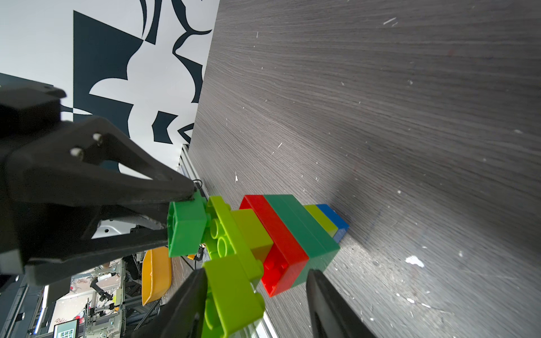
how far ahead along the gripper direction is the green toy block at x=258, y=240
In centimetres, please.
2.6
